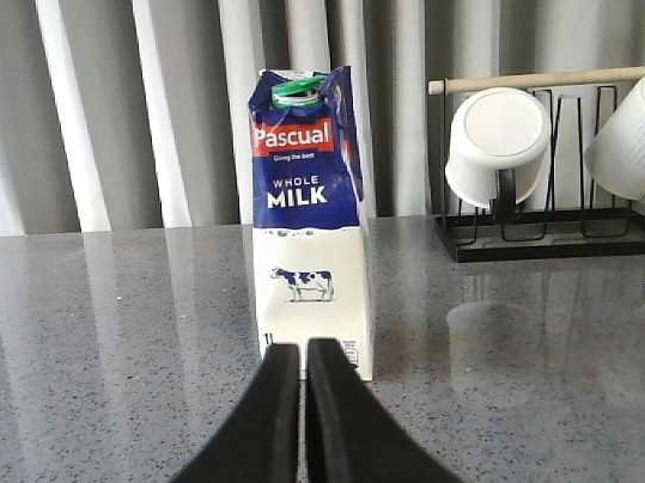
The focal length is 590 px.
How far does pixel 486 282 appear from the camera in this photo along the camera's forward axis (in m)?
0.540

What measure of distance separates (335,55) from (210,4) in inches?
7.02

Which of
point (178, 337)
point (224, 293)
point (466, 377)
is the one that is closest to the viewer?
point (466, 377)

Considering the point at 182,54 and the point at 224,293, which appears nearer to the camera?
the point at 224,293

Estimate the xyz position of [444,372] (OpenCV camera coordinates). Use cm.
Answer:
(8.1, 8.7, 39.6)

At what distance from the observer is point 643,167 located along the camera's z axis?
0.552 metres

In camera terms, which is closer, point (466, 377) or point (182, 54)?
point (466, 377)

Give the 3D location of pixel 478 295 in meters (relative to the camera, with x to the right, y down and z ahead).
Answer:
(0.135, 0.047, 0.512)

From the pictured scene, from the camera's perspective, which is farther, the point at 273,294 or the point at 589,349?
the point at 589,349

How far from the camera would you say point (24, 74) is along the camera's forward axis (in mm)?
791

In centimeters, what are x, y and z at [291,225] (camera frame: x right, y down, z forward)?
(-1.9, -1.0, 35.2)

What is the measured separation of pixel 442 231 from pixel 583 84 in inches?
8.20

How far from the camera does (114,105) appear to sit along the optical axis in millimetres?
775

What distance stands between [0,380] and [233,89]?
456 mm

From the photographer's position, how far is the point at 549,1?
2.290 feet

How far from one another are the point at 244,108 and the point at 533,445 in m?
0.562

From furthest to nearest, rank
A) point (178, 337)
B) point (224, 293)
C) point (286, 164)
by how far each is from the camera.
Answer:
1. point (224, 293)
2. point (178, 337)
3. point (286, 164)

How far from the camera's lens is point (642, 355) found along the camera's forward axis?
0.402m

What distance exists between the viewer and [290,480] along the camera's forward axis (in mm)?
79

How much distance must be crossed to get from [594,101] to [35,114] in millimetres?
709

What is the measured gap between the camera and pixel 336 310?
0.371 meters

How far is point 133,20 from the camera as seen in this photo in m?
0.775

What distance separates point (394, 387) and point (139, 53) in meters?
0.560
